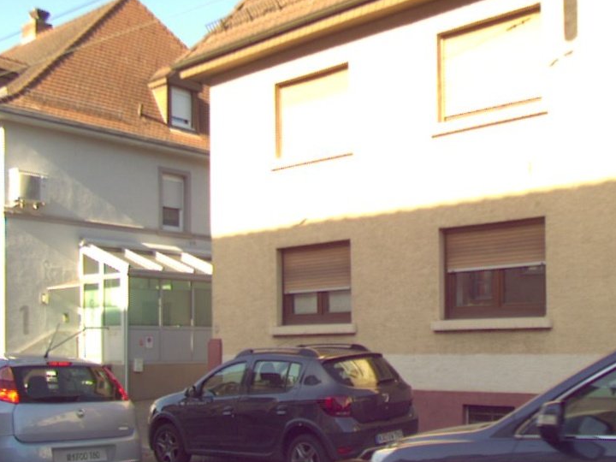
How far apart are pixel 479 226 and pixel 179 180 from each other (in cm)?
1614

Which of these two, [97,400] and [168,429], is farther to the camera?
[168,429]

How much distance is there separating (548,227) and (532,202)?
0.44 meters

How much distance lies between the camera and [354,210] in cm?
1427

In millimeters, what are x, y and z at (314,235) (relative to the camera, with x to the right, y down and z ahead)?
(119, 100, 14889)

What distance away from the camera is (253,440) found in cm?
1016

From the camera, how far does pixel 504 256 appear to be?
12.4 meters

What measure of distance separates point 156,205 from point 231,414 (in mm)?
16615

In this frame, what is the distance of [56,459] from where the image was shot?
7431mm

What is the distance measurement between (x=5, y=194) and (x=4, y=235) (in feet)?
3.40

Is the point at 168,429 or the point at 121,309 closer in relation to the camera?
the point at 168,429

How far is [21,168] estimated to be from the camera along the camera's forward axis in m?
23.5

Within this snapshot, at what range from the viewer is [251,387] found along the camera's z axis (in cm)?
1058

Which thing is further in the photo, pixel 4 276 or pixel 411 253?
pixel 4 276

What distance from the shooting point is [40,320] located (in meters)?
23.3

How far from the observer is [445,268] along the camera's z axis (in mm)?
13092

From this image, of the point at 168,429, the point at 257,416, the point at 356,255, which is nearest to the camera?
the point at 257,416

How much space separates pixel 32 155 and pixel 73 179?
4.13 feet

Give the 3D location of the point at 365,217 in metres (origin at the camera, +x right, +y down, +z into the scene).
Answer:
(0.95, -0.20, 14.11)

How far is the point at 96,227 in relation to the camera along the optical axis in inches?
979

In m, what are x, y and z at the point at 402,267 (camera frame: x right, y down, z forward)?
(1.51, 0.56, 13.46)

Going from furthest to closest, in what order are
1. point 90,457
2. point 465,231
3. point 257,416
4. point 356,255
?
point 356,255 > point 465,231 > point 257,416 > point 90,457

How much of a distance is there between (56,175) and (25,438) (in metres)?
17.7
